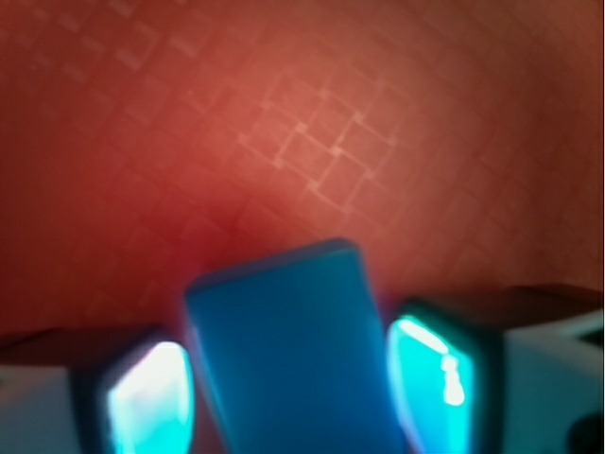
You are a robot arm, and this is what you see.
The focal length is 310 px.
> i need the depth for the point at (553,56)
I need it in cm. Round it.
Somewhere near 7 cm.
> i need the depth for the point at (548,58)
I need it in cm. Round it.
Somewhere near 7 cm.
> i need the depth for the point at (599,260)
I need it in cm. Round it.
Somewhere near 7 cm.
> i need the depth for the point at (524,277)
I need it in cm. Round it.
Somewhere near 7 cm.
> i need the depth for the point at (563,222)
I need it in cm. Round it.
Somewhere near 7 cm.
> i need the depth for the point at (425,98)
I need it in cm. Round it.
Somewhere near 7 cm.
